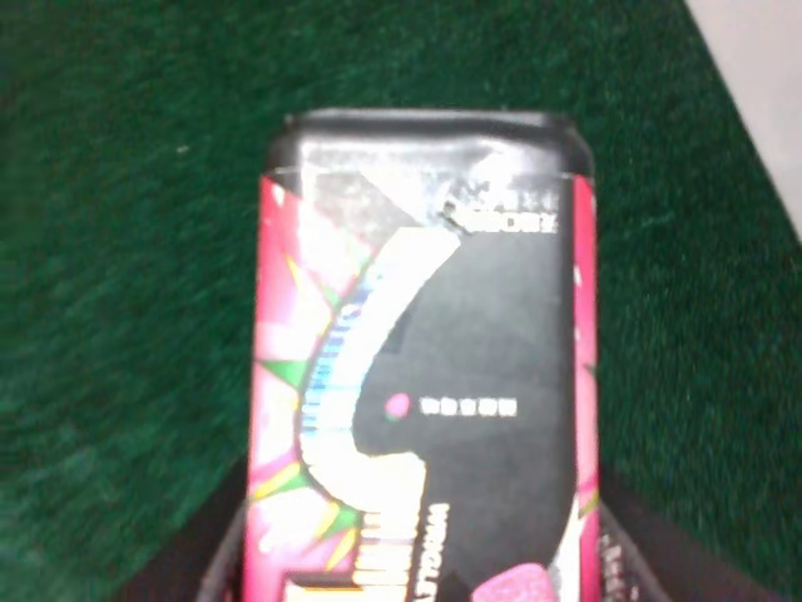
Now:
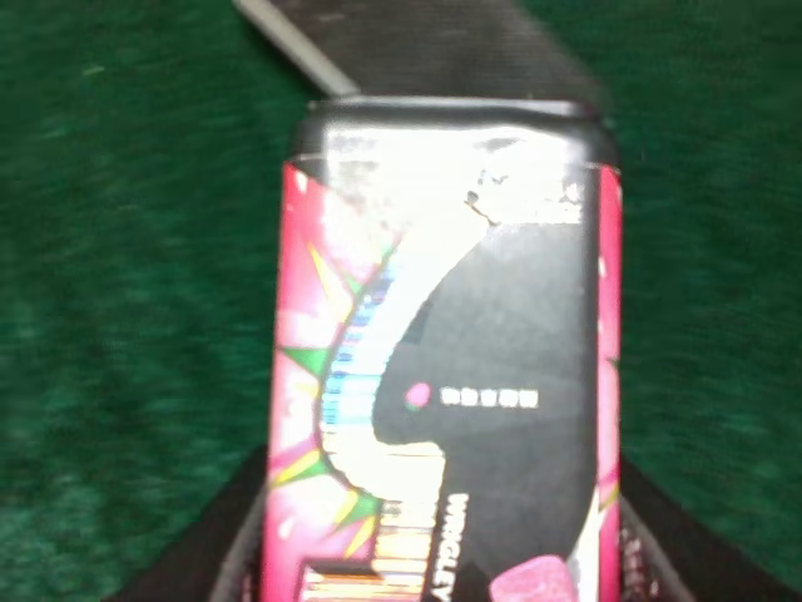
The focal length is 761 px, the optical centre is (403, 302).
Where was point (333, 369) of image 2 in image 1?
moved
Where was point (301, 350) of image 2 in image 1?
moved
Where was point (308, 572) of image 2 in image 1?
moved
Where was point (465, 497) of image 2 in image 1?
moved
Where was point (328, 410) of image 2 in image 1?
moved
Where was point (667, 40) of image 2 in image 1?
out of view
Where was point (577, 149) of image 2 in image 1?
moved
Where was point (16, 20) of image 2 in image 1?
out of view
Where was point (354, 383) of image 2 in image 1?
moved
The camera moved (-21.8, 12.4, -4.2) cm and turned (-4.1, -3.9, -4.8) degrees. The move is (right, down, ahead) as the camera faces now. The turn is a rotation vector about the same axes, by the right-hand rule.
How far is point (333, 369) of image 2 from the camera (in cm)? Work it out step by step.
In image 1: it moved, so can't triangulate
Depth ≈ 8.3 cm
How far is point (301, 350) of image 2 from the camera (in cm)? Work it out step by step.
In image 1: it moved, so can't triangulate
Depth ≈ 8.3 cm
